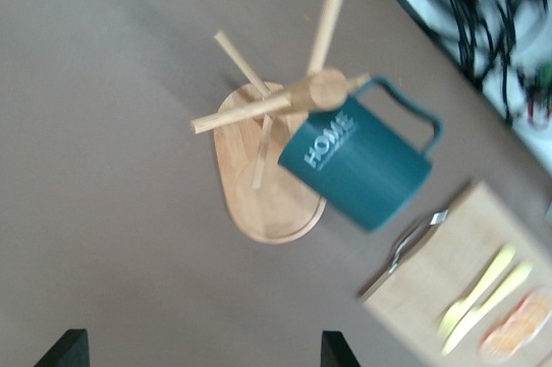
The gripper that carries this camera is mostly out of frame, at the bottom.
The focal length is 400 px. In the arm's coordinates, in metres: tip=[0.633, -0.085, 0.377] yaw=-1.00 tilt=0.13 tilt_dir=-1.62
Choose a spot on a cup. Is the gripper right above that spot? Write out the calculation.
Cup: pixel (344, 154)
Where the gripper would land: (191, 205)
Offset right in the picture ≈ 0.113 m
Offset up in the picture ≈ 0.076 m
Picture right, in the arm's axes = (cos(yaw), sin(yaw)) = (cos(-1.00), sin(-1.00)) = (0.540, -0.841)
Picture up, in the arm's axes = (-sin(yaw), cos(yaw)) = (0.841, 0.540)
Move = offset right × picture right + offset up × picture up = 0.113 × (0.540, -0.841) + 0.076 × (0.841, 0.540) = (0.125, -0.054) m
New position = tip + move = (0.633, -0.085) + (0.125, -0.054) = (0.758, -0.139) m
Length of the move = √(0.125² + (-0.054)²) = 0.136 m
Lined up (within 0.02 m)? 0.136 ≥ 0.02, so no
